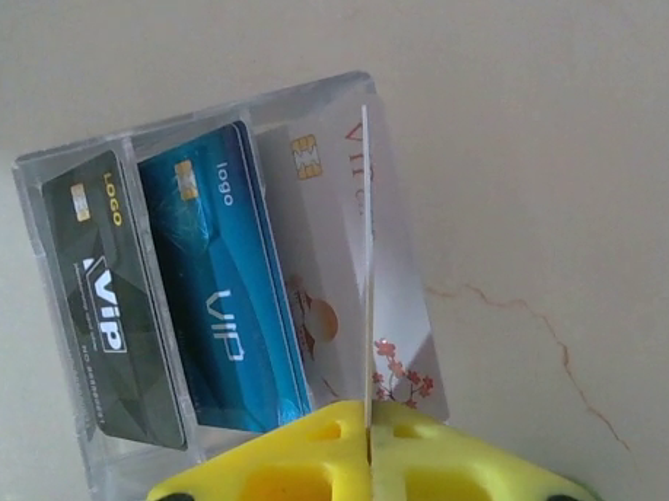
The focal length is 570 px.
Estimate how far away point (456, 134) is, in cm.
20.9
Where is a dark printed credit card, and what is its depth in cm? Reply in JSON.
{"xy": [120, 361], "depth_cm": 17.3}
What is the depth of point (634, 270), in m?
0.216
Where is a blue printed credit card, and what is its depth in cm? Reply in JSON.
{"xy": [210, 226], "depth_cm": 15.9}
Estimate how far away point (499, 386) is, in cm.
21.2
